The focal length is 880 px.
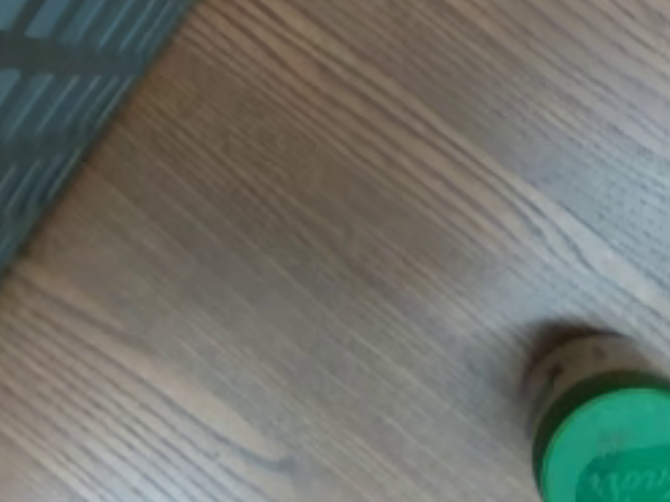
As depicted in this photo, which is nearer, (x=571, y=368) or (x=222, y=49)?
(x=571, y=368)

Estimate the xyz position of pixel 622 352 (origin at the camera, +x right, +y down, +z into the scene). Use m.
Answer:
(0.121, 0.042, 0.372)

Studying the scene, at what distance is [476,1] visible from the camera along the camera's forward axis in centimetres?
37.2

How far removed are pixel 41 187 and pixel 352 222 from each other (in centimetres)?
13.3

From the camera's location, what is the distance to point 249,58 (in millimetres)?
386

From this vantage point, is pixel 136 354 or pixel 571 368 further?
pixel 136 354

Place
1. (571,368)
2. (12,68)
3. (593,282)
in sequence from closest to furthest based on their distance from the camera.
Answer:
(12,68) → (571,368) → (593,282)

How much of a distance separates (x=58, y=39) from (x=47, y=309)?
199 mm

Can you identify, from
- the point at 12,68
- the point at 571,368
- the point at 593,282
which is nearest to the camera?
the point at 12,68

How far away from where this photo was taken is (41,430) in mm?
420

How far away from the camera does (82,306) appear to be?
0.41 m

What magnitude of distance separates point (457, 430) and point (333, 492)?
0.06 meters

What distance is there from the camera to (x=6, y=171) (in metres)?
0.28

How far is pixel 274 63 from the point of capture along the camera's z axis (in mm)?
385

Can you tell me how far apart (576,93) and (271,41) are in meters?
0.13

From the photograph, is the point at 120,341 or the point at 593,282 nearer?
the point at 593,282

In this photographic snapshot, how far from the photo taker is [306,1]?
38.1 cm

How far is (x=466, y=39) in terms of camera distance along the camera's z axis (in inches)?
14.72

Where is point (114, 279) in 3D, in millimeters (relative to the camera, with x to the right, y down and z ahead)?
(-102, 13, 406)

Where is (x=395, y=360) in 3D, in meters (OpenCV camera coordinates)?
(0.027, 0.048, 0.394)

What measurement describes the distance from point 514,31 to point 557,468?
181mm

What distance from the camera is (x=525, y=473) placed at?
39.2 centimetres

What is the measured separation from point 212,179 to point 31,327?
0.373 ft
